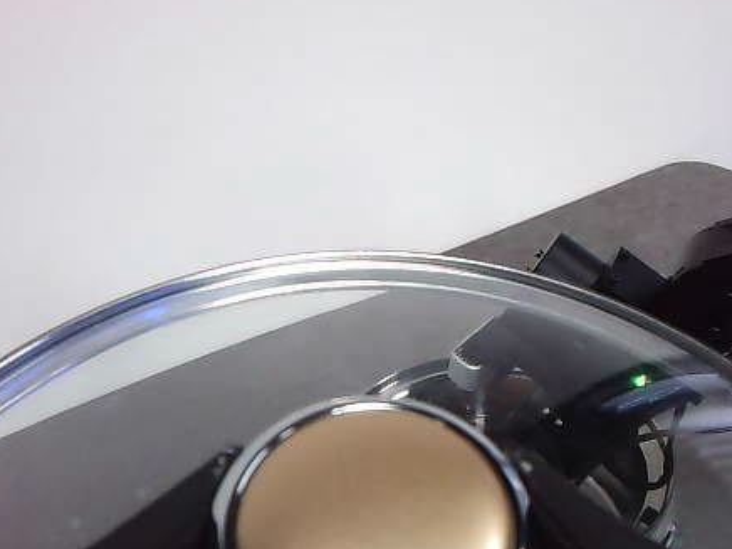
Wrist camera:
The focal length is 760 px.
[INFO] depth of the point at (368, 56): 88.1 centimeters
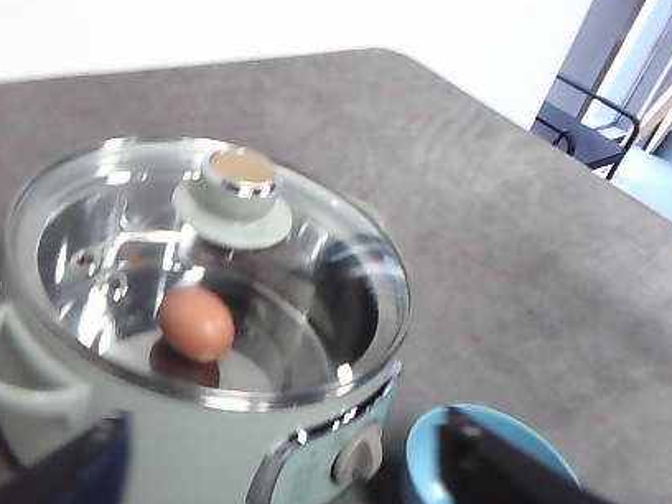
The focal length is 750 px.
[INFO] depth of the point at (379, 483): 51.2 centimeters
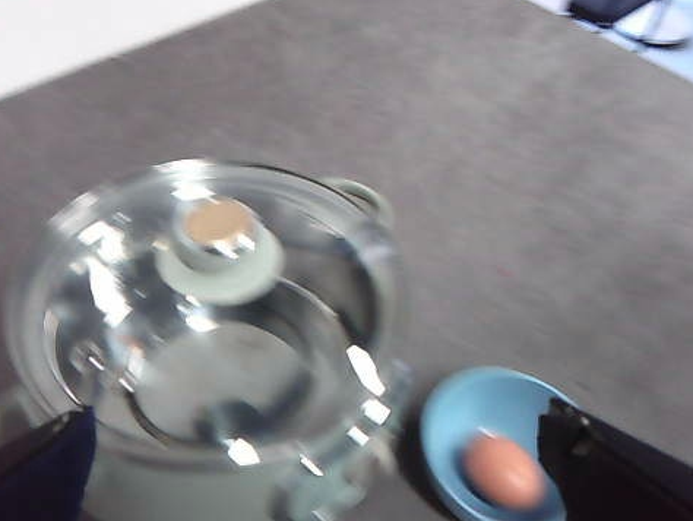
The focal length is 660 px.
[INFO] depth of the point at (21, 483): 9.9 centimeters
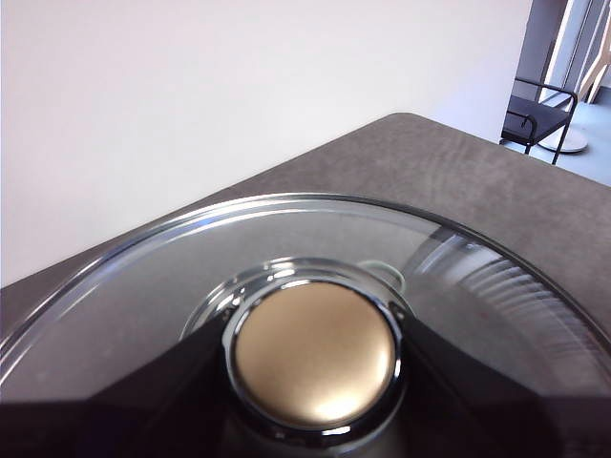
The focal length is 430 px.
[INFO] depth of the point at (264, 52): 79.6 centimeters
